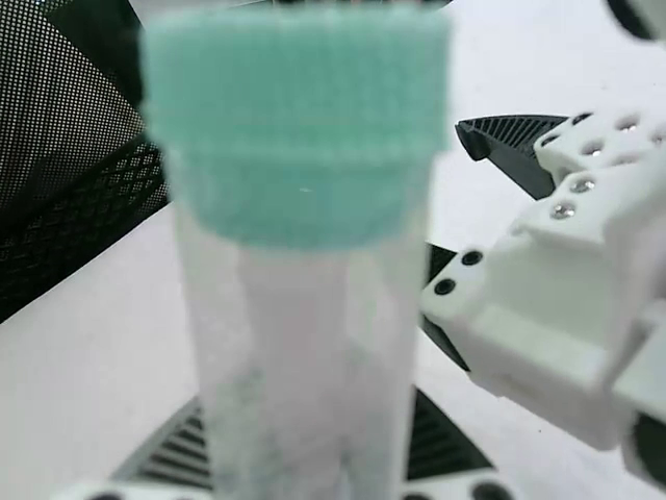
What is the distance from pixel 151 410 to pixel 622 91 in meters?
0.34

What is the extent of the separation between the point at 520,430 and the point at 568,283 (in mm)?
122

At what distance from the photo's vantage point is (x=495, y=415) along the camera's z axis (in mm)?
204

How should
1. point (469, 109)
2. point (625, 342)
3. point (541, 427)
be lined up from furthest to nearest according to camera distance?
point (469, 109) > point (541, 427) > point (625, 342)

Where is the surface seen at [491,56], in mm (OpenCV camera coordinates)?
(118, -146, 355)

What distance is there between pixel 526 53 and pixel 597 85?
61 millimetres

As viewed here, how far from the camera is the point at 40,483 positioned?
0.23 meters

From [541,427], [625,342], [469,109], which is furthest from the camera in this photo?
[469,109]

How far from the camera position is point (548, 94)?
31.7cm

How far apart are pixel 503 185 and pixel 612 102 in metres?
0.10

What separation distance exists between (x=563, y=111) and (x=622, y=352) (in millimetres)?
254

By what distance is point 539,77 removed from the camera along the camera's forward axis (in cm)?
32.8

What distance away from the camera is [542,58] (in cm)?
34.0

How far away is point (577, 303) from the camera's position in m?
0.10

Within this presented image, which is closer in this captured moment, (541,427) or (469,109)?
(541,427)

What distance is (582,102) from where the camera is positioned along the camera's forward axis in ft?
1.00

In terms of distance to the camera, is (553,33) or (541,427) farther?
(553,33)

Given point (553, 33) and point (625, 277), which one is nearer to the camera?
point (625, 277)

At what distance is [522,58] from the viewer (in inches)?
13.59

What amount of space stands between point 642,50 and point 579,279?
0.31 meters

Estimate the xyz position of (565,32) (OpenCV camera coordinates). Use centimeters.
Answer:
(17.3, -16.2, 35.2)

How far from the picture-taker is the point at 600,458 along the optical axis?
185 mm

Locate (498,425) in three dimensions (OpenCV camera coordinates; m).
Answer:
(0.070, 0.075, 0.201)
